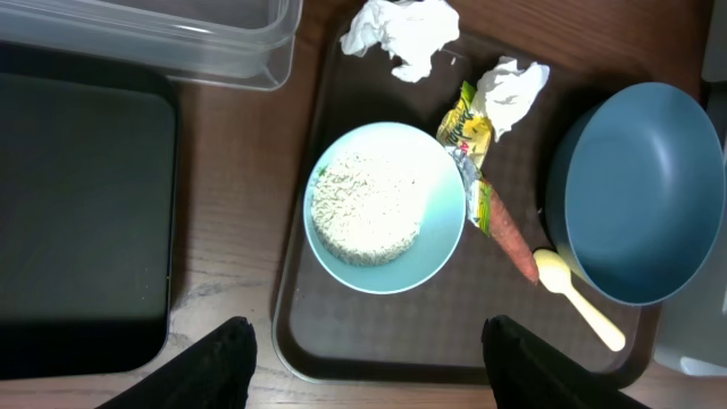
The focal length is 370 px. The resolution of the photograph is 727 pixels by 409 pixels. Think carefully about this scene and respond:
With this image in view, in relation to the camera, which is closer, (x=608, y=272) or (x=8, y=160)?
(x=8, y=160)

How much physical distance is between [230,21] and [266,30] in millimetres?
111

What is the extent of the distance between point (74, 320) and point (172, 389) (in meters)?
0.247

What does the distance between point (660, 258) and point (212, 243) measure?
0.423 m

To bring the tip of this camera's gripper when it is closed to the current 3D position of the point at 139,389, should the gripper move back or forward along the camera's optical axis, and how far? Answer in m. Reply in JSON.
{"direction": "back", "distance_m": 0.033}

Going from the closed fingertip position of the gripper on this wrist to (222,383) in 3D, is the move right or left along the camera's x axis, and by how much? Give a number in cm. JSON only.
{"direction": "left", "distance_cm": 3.1}

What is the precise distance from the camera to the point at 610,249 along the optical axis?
14.94 inches

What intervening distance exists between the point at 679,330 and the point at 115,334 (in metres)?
0.527

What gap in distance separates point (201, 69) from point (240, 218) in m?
0.107

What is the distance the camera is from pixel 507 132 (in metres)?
0.336

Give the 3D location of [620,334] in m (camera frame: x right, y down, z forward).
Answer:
(0.271, 0.137, 0.388)

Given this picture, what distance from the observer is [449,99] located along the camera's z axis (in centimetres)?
31.5

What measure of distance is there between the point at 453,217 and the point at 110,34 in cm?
23.4

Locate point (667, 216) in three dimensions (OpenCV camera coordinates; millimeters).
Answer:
(316, 11, 382)

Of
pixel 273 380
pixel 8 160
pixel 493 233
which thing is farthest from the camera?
pixel 493 233

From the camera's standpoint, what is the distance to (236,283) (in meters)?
0.276

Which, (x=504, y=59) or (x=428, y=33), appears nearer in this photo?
(x=428, y=33)

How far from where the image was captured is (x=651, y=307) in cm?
39.7

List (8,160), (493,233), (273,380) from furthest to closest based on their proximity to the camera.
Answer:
(493,233)
(273,380)
(8,160)

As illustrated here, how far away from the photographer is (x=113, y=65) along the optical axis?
227 millimetres

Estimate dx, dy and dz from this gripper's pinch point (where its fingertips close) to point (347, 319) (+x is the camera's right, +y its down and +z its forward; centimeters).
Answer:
(-1.4, 6.0, 20.7)

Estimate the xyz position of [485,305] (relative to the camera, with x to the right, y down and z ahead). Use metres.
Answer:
(0.111, 0.092, 0.341)

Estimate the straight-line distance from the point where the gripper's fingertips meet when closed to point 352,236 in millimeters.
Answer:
188

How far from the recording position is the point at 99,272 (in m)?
0.247

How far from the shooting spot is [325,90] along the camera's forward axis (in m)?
0.282

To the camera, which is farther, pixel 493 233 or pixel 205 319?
pixel 493 233

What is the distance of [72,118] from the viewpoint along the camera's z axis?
23.7 cm
